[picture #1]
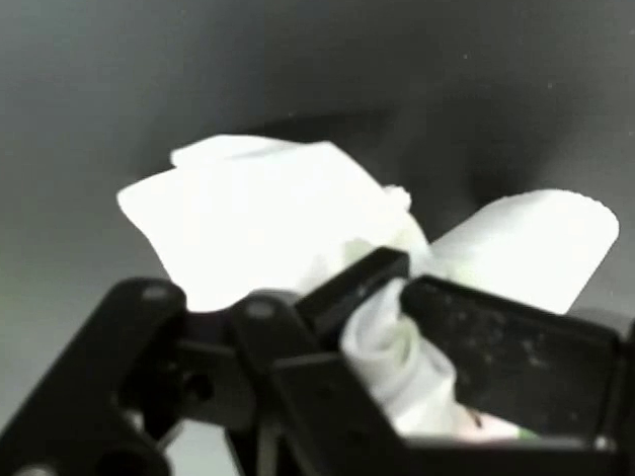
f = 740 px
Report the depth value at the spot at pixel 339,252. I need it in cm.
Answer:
17.2 cm.
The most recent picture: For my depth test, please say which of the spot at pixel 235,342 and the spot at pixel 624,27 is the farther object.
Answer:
The spot at pixel 624,27.
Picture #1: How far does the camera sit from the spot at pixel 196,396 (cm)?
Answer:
10.2 cm.
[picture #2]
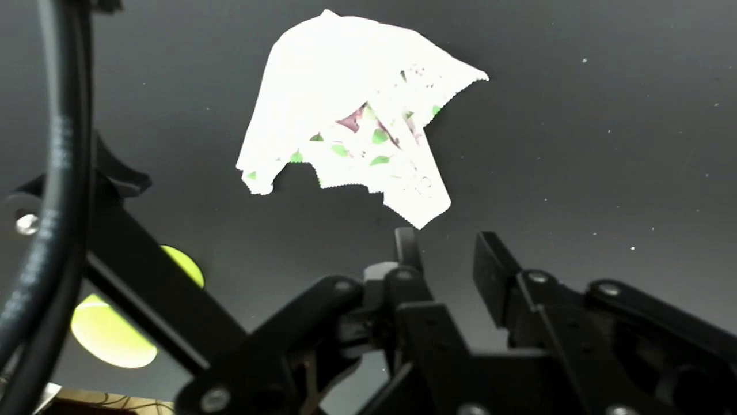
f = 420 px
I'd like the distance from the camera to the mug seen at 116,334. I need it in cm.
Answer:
41.2 cm.
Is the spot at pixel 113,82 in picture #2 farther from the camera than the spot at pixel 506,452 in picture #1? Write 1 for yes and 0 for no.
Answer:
1
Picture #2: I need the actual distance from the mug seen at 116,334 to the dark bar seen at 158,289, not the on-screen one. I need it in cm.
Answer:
30.2 cm.
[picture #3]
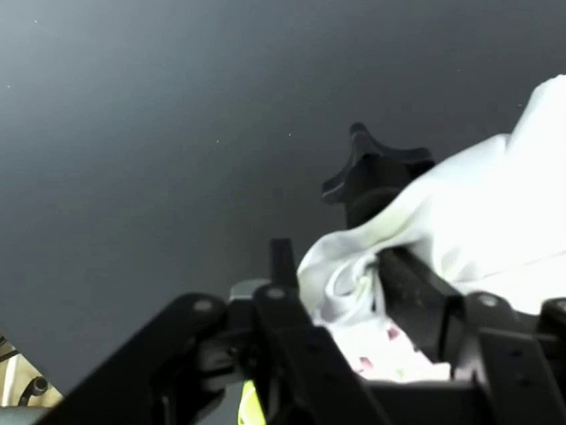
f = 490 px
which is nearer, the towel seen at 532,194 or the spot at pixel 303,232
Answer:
The towel seen at 532,194.
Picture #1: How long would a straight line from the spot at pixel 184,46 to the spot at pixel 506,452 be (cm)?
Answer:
20.5 cm.
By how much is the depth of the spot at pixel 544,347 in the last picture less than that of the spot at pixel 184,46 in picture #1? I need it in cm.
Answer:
14.5 cm.
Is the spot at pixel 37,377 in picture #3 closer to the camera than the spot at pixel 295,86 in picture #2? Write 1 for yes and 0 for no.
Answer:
0
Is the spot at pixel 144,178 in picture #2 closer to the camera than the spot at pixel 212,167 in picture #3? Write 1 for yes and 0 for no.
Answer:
1
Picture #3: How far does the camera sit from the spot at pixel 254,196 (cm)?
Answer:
43.2 cm.
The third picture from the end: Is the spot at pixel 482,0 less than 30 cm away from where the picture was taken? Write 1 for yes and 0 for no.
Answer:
1
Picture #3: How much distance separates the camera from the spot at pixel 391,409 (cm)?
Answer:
9.0 cm.
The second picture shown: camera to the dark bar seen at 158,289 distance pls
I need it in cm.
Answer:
17.3 cm.
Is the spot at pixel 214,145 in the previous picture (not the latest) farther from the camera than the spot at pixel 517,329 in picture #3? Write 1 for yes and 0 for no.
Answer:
1
